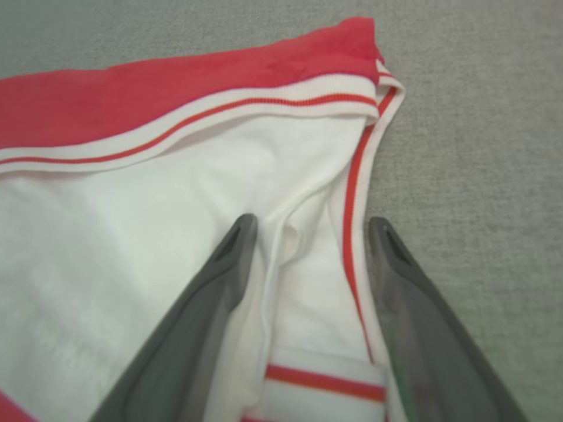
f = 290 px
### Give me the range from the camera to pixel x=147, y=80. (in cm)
15.4 cm

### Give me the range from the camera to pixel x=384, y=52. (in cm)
13.1 cm

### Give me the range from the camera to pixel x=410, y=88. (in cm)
11.8 cm

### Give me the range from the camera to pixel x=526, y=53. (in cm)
11.5 cm

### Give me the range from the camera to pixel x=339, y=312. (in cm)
8.6 cm

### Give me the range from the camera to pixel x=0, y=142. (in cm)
15.7 cm

